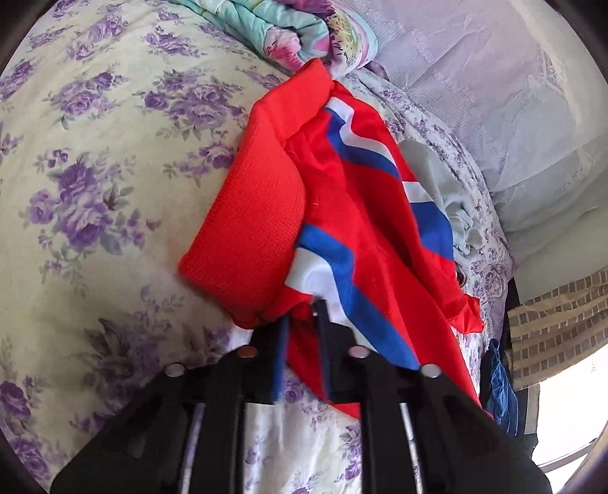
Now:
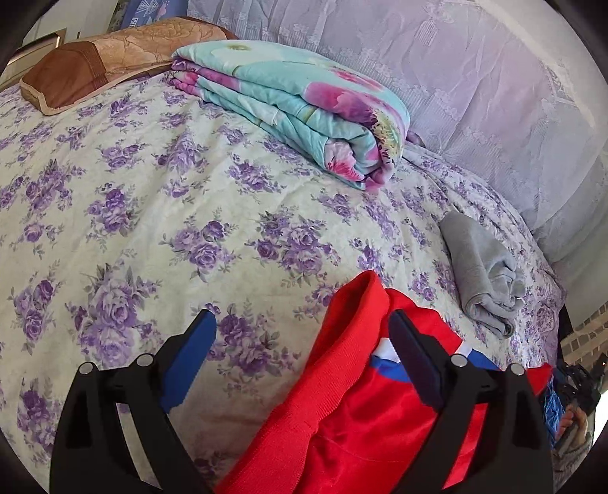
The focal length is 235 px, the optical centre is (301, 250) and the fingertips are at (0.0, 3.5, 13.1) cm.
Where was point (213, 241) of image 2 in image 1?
[95, 89]
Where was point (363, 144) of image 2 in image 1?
[313, 32]
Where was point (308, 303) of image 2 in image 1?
[189, 160]
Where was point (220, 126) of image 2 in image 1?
[157, 8]
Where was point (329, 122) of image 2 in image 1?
[278, 10]
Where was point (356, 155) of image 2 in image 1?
[302, 43]
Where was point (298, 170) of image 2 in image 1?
[229, 49]
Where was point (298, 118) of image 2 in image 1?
[245, 6]
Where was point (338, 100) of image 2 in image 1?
out of view
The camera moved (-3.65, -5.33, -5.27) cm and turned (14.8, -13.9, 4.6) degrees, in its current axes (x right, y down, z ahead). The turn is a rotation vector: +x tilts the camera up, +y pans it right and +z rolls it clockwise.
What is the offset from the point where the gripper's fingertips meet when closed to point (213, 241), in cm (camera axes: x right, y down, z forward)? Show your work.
Same point in image 1: (95, 89)
Lens distortion: too large to triangulate
Depth: about 17.0 cm
Right of the camera: about -6.7 cm
Down from the camera: about -0.7 cm
Offset = (right, down, depth) - fingertips = (-6.7, -0.7, 17.0) - (0.0, 3.5, 13.1) = (-6.7, -4.2, 3.9) cm
Would the fingertips close on that exact spot? no
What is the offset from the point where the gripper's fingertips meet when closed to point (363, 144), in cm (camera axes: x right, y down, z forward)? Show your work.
Same point in image 1: (313, 32)
Lens distortion: too large to triangulate
Depth: about 27.6 cm
Right of the camera: about 8.1 cm
Down from the camera: about -13.8 cm
Offset = (right, down, depth) - fingertips = (8.1, -13.8, 27.6) - (0.0, 3.5, 13.1) = (8.1, -17.3, 14.5) cm
Would the fingertips close on that exact spot? no
